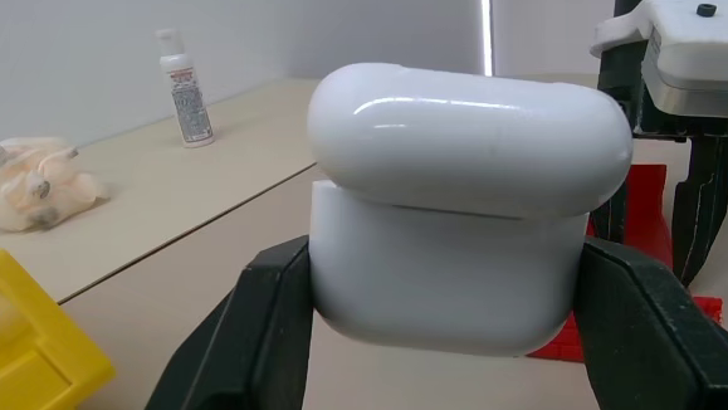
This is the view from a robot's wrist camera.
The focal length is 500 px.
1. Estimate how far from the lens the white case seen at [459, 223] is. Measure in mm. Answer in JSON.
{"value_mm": 83}
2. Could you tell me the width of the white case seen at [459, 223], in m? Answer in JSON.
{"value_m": 0.048}
